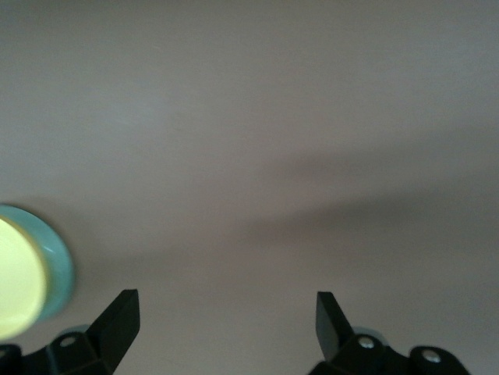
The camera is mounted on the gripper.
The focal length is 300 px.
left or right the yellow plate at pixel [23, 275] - left
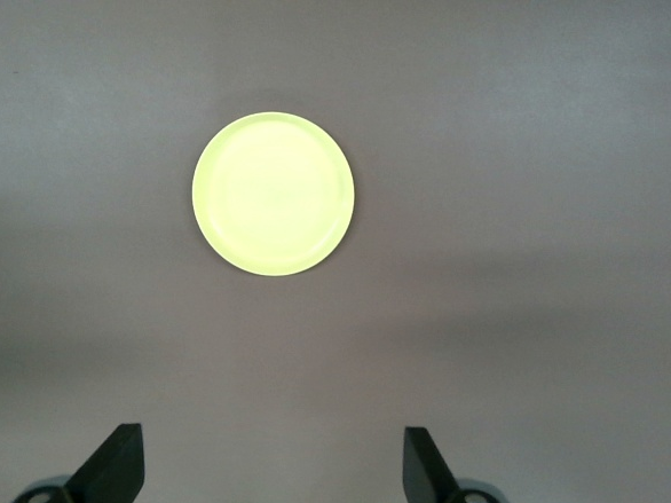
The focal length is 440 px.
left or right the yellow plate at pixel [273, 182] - left
